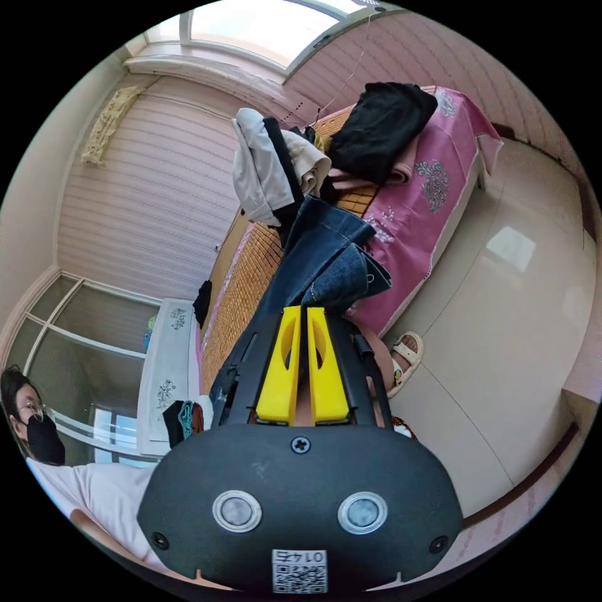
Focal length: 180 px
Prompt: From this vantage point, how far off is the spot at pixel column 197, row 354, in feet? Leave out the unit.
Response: 5.7

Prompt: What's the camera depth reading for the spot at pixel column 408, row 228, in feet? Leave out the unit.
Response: 1.2

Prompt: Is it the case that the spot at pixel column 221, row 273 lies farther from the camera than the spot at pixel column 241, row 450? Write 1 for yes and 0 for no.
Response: 1

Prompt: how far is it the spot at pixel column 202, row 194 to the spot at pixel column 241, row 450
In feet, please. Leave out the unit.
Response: 7.9

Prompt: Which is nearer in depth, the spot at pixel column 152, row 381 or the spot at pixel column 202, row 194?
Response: spot at pixel column 152, row 381

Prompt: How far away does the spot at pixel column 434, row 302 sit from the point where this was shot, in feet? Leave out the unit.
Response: 2.2

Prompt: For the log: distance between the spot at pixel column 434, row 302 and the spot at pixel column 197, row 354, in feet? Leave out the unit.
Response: 7.0

